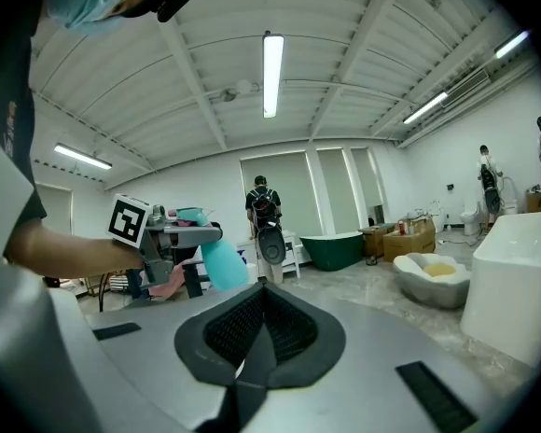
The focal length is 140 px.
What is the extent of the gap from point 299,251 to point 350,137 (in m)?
3.027

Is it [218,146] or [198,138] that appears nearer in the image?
[198,138]

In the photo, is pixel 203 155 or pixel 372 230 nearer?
pixel 372 230

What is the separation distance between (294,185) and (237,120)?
1781mm

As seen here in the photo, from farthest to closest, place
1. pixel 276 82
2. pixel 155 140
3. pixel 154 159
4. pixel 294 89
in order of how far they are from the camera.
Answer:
pixel 154 159 > pixel 155 140 > pixel 294 89 > pixel 276 82

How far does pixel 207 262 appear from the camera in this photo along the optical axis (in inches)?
9.52

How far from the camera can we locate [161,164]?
8.736ft

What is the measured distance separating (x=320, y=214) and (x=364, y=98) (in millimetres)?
2554

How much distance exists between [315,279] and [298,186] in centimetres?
197.6

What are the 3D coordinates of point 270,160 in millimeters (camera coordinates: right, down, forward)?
(-5, -1277, 3104)

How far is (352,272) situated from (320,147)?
2.810 meters

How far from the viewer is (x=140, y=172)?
2.614 metres

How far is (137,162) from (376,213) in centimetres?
594.2

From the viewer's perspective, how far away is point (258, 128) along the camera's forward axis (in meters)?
2.568

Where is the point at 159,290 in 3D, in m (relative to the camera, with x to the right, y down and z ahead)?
(-1.666, 1.147, 1.660)

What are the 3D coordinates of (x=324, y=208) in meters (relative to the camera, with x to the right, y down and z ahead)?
(1.191, -0.172, 3.032)

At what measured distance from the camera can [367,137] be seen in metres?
2.994

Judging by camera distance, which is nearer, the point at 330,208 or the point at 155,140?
the point at 155,140

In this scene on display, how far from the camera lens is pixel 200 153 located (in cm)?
272.0

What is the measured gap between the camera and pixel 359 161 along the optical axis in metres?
3.270

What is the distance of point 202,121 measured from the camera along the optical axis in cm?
200.8

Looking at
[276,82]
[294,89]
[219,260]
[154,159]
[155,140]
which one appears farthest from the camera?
[154,159]

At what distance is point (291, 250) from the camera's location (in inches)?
95.10
